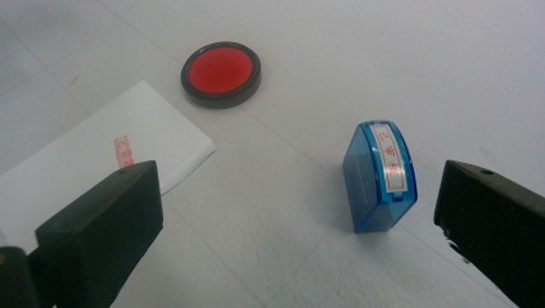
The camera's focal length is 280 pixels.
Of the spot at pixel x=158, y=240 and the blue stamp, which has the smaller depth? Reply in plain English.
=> The blue stamp, it seems.
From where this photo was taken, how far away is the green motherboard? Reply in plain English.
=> I don't see any green motherboard in this image.
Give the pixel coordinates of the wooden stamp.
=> I'd need a view that shows the wooden stamp, and this one doesn't.
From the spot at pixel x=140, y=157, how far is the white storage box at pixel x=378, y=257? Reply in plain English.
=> I can't spot any white storage box.
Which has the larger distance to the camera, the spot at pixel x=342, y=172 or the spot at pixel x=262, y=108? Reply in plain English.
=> The spot at pixel x=262, y=108, I'd say.
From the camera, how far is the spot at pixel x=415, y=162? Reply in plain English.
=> That's 196 millimeters.
